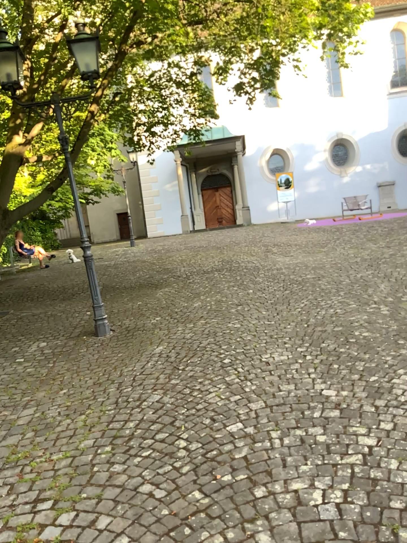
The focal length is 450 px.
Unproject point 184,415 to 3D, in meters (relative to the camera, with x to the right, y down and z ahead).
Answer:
(-0.12, 0.98, 2.93)

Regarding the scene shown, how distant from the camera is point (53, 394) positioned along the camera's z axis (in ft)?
12.3

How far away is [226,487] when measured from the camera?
6.89 ft

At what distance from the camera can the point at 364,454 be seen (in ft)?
7.13

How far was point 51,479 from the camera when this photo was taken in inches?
95.7

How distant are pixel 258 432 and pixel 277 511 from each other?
0.66 meters

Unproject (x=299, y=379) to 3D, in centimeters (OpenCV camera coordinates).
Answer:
(69, 81, 319)

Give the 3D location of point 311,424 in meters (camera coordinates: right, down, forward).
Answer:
(0.62, 0.89, 2.53)

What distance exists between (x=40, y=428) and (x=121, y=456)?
866 mm

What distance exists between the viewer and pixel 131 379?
12.5 ft

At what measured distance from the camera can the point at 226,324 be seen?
16.4ft

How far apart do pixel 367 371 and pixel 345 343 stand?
25.5 inches

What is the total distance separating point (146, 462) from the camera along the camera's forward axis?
95.9 inches

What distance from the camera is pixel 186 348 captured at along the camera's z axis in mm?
4426

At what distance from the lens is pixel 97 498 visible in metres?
2.19

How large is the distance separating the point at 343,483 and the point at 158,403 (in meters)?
1.53
